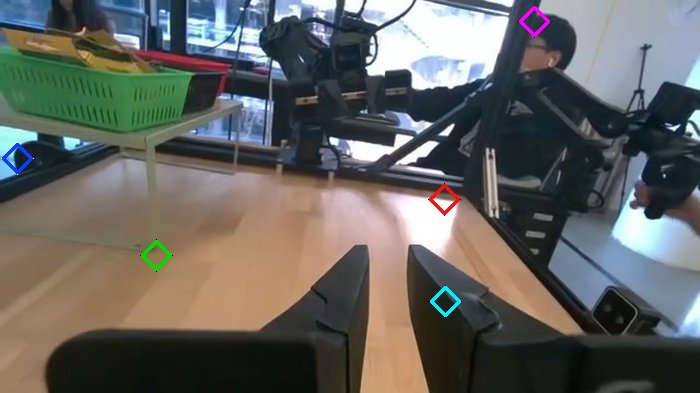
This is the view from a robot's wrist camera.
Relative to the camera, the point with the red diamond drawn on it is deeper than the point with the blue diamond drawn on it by 19.8 cm.
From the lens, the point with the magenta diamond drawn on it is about 65.4 cm away.
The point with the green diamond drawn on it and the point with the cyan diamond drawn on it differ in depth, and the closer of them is the point with the cyan diamond drawn on it.
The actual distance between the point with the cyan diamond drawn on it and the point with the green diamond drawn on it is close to 40.3 cm.
